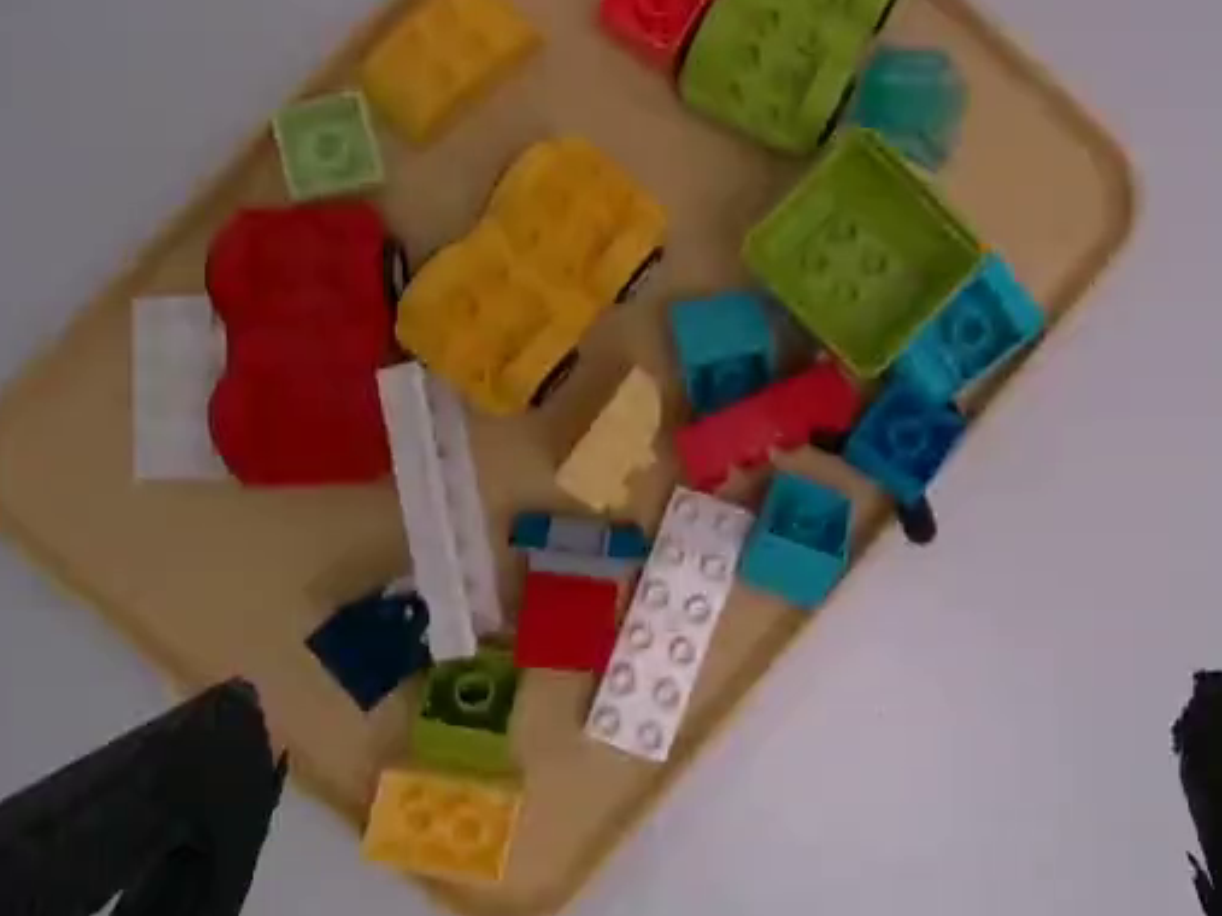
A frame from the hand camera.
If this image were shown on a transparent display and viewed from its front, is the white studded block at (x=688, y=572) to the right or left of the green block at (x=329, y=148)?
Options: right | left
right
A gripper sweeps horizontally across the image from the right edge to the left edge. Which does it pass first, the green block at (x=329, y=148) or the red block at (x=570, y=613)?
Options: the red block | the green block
the red block
